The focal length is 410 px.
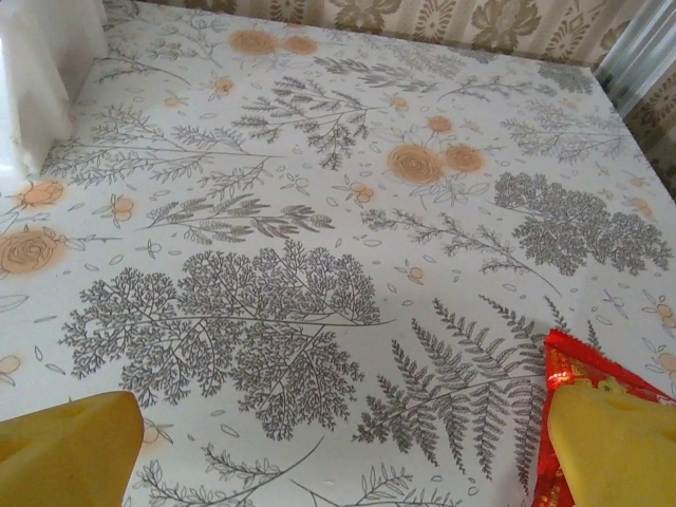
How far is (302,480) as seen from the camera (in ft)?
0.576

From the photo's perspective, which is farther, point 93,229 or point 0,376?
point 93,229

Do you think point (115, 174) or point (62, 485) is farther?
point (115, 174)

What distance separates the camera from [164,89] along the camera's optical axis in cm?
30.0

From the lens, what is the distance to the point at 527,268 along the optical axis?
10.30 inches

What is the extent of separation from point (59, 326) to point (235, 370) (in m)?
0.086

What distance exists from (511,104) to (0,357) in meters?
0.397

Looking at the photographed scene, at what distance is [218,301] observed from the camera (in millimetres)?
215

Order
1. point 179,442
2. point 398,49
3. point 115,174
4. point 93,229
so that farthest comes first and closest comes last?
point 398,49 > point 115,174 > point 93,229 > point 179,442

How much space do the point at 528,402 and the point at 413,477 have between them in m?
0.074

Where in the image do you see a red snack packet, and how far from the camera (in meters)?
(569,370), 0.201 meters

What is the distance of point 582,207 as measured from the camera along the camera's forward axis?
303 millimetres

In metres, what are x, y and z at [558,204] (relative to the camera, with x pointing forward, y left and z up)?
(0.300, -0.159, 0.036)

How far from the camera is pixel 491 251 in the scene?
26.5 cm

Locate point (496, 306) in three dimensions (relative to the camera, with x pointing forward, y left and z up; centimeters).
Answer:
(24.2, -9.2, -3.1)

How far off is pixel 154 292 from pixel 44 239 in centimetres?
6.8

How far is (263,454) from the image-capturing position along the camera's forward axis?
0.179m

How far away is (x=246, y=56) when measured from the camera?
33.8 cm
